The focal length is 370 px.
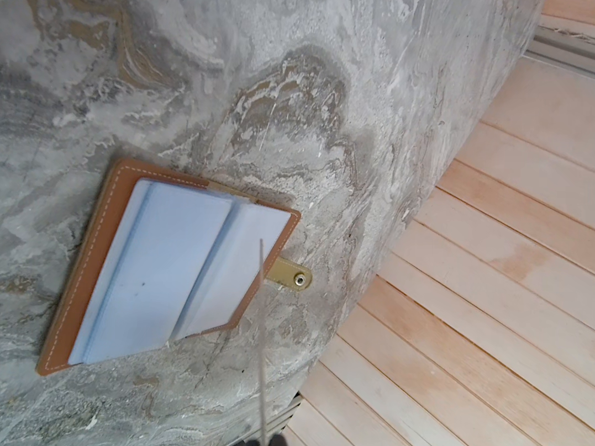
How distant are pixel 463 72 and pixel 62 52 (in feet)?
1.413

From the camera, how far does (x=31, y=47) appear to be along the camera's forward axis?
106 millimetres

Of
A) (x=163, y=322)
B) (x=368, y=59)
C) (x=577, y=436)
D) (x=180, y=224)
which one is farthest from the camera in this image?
(x=577, y=436)

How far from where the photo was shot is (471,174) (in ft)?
2.290

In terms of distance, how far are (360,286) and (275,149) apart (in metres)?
0.421

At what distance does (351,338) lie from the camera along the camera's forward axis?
2.428 feet

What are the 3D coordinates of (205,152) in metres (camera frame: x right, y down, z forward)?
(-0.047, -0.032, 0.184)

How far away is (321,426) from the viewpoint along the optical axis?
0.740m

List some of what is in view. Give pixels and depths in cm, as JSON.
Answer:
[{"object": "card holder", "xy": [168, 271], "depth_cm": 18.7}]

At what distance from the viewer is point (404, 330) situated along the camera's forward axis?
2.315 feet

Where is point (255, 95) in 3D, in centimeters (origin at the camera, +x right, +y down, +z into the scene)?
(-2.3, -6.1, 19.3)

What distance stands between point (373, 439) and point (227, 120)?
2.281ft

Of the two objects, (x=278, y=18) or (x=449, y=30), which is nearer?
(x=278, y=18)

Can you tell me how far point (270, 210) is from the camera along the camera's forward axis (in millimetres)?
239

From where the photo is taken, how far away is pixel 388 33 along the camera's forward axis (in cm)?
26.8

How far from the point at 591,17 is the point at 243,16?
0.651m

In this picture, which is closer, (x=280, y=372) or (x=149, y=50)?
(x=149, y=50)

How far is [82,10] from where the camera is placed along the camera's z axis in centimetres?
11.3
